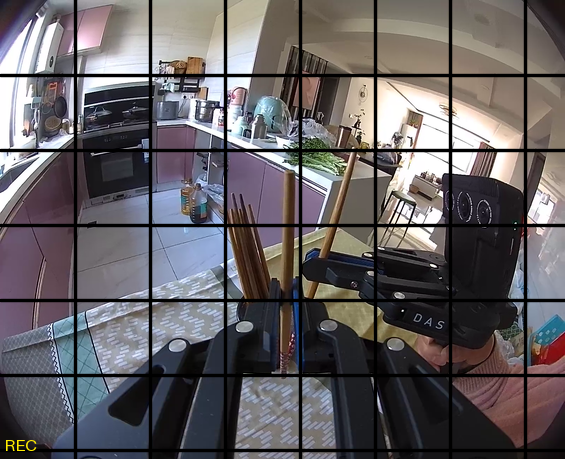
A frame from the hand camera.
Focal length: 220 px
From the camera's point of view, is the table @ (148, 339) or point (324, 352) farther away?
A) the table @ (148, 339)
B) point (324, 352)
A)

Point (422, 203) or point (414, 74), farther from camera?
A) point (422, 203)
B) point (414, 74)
A)

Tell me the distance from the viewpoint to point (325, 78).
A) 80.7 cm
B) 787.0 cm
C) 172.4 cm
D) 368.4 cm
D)

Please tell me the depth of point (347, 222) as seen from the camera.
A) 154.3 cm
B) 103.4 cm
B)

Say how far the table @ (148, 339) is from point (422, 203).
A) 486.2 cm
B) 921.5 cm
A)

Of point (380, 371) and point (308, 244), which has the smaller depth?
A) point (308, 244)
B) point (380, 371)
B)

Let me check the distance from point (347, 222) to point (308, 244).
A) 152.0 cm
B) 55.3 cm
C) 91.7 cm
B)

